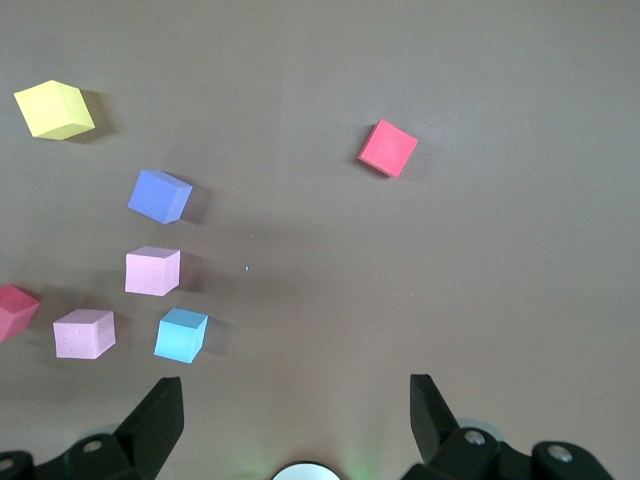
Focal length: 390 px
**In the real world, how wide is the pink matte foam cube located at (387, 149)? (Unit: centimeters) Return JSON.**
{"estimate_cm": 6}

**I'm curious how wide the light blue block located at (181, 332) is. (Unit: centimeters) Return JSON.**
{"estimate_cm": 7}

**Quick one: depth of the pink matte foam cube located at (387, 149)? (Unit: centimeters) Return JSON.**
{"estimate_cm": 54}

